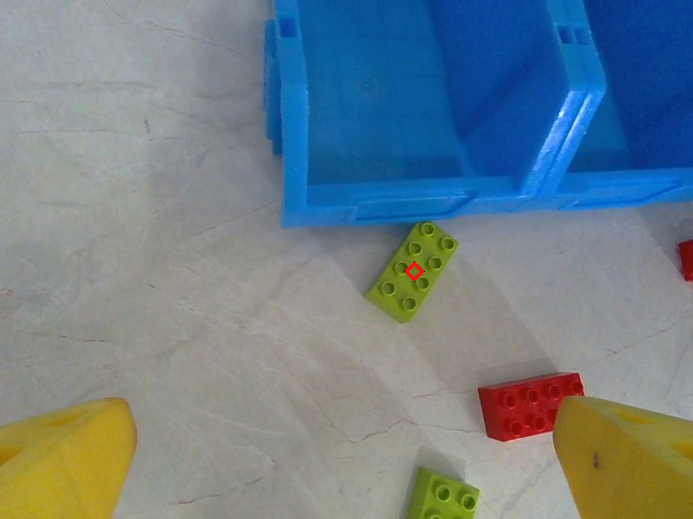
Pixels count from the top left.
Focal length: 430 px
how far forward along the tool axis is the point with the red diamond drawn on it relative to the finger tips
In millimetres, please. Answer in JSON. {"value_mm": 171}
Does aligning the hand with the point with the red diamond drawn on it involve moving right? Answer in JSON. {"value": true}
